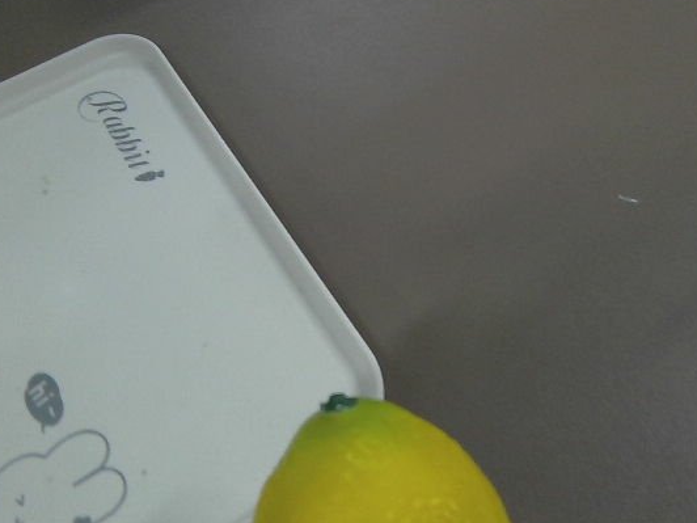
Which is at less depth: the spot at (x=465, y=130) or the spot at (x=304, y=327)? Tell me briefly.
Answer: the spot at (x=304, y=327)
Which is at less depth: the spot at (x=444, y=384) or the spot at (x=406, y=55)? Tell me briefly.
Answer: the spot at (x=444, y=384)
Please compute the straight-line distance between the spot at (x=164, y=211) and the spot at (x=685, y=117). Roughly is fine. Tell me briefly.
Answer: Looks like 12 in.
